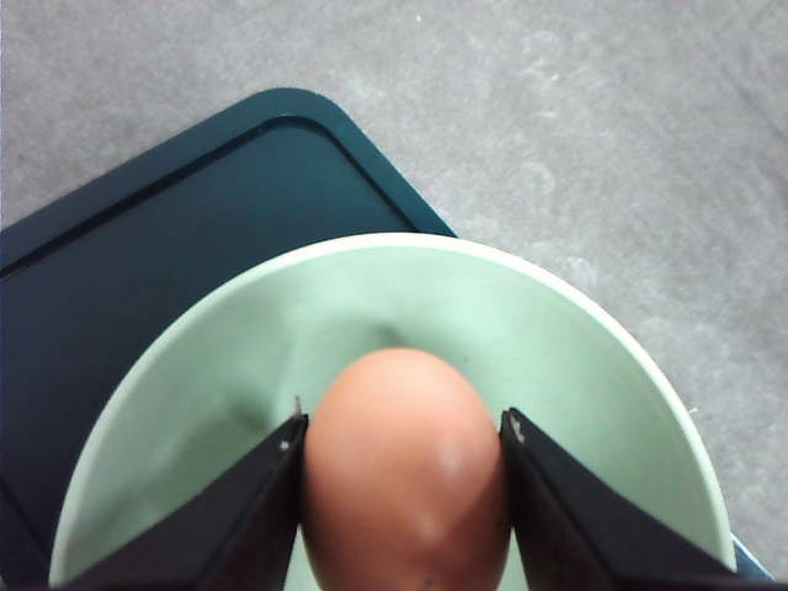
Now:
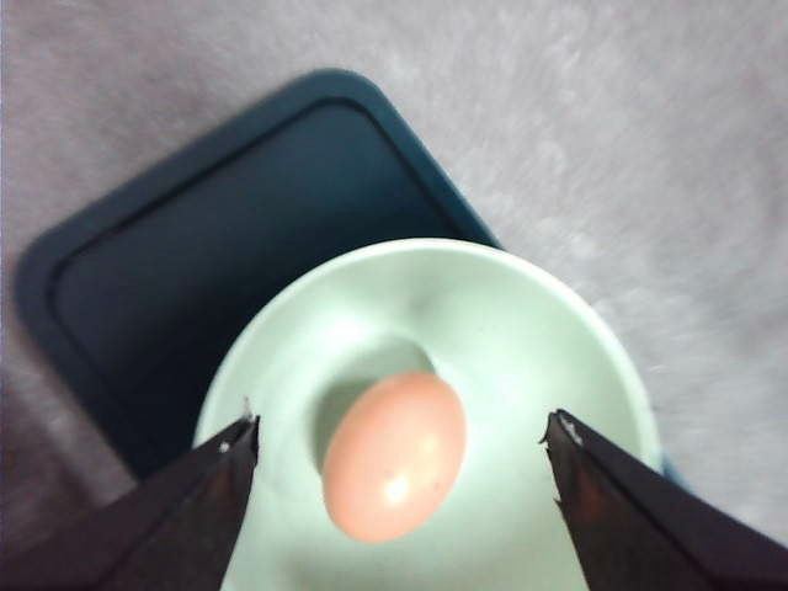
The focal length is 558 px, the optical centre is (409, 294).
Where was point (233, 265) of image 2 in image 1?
[163, 303]
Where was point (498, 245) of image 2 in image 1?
hidden
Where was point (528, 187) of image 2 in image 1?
[515, 210]
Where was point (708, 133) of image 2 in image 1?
[706, 151]
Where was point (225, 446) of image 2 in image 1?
on the gripper
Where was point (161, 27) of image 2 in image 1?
[97, 54]
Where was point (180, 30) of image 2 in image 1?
[118, 56]
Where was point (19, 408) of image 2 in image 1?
out of view
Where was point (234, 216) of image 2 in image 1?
[168, 246]
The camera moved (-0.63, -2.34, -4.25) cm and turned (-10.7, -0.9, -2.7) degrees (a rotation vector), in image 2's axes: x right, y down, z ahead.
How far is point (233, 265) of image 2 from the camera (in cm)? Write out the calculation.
Match in image 1: (163, 303)
Lens distortion: small
Without the rotation = (163, 303) rotated by (10.7, 0.9, 2.7) degrees = (172, 187)
Disparity in y = 187 - 265 = -78 px
Pixels from centre = 187 - 294 = -107 px
Depth = (focal length * move down - pixels from centre * move ahead) / disparity = (558 * (-2.34) - (-107) * (-4.25)) / (-78) = (-1305.72 - 454.75) / (-78) = -1760.47 / (-78) = 22.6 cm
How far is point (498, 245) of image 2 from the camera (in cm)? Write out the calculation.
Match in image 1: hidden, so can't triangulate
Depth ~ 24.1 cm
